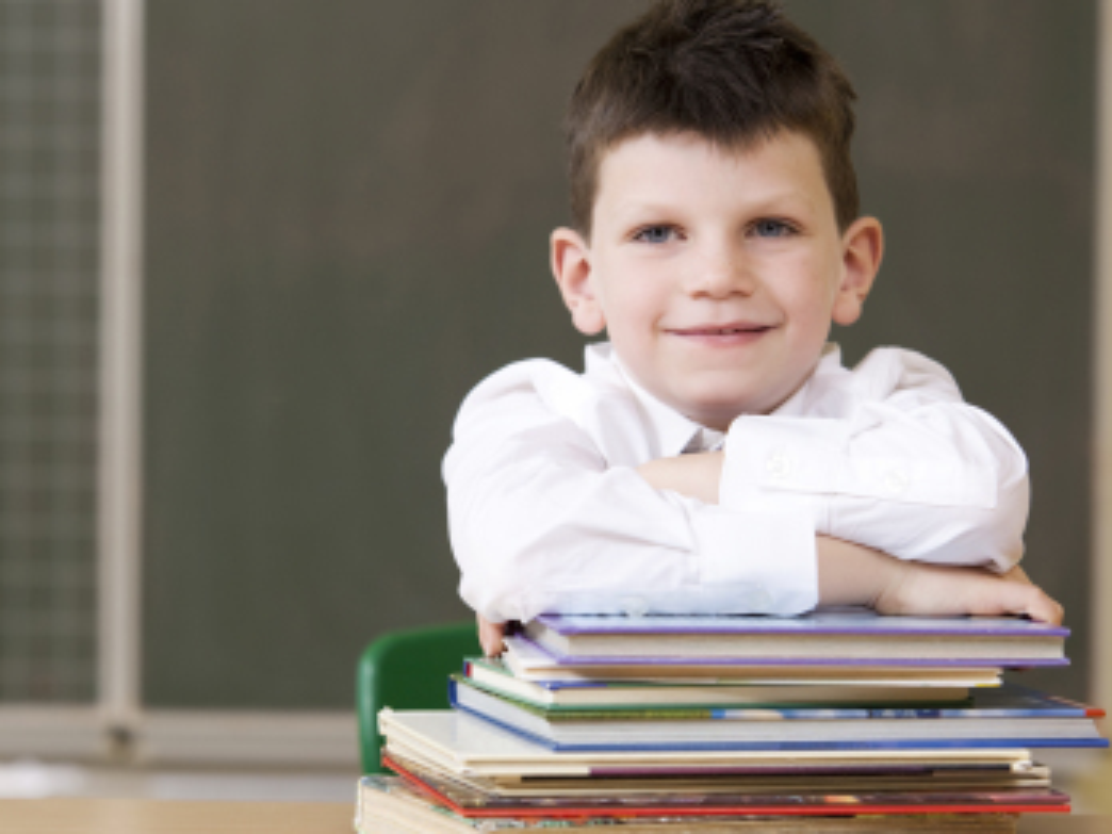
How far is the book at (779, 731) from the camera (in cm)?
149.7
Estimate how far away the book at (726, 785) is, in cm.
151.0
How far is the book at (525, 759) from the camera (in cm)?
149.6
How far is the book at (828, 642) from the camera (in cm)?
149.1
